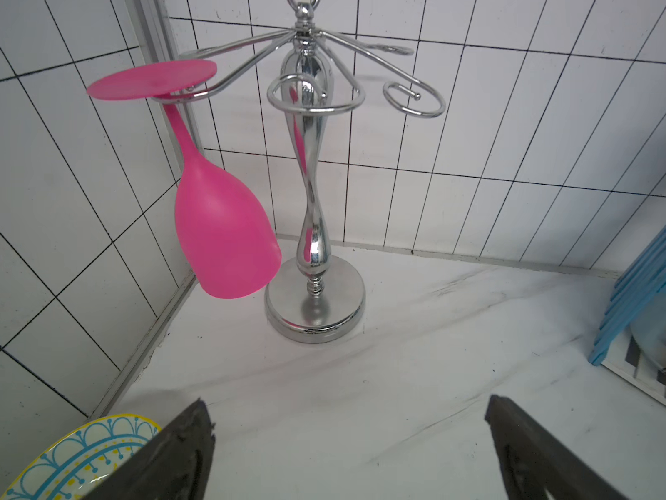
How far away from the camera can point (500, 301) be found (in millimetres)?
422

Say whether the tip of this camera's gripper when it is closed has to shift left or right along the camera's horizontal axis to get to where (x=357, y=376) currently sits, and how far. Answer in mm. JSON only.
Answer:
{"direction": "right", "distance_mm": 27}

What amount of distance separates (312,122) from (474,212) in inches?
13.11

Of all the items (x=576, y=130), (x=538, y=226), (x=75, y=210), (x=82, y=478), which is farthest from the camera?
(x=538, y=226)

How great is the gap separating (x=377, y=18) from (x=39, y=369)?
51.2cm

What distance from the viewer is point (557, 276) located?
46.1cm

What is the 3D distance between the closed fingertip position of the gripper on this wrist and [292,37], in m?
0.241

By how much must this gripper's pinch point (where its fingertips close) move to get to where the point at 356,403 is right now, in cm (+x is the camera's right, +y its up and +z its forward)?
(2.4, -11.1, 21.8)

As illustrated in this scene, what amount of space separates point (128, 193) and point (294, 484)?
37.3cm

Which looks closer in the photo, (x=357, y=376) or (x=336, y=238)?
(x=357, y=376)

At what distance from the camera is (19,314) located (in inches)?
10.51

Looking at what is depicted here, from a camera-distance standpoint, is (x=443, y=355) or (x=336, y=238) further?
(x=336, y=238)

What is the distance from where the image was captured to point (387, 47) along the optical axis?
34.5 centimetres

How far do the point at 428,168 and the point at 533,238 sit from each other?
0.740 feet

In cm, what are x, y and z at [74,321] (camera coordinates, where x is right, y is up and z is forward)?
(-28.5, -7.3, 31.9)

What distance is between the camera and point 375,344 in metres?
0.367

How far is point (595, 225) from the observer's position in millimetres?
449

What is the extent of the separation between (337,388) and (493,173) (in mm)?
369

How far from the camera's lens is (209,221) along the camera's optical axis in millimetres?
225

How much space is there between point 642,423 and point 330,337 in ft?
1.188

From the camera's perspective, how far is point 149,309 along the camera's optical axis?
0.420 m

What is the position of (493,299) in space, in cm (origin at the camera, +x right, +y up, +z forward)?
(24.9, -7.1, 42.3)

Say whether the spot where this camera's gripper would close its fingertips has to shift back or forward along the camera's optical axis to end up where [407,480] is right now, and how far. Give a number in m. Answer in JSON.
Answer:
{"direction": "forward", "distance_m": 0.170}

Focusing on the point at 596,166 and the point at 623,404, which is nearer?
the point at 623,404

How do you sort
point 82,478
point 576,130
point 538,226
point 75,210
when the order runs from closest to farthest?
point 82,478 → point 75,210 → point 576,130 → point 538,226

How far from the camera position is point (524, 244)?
0.484 meters

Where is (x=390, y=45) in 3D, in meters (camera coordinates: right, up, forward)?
(0.074, 0.242, 0.352)
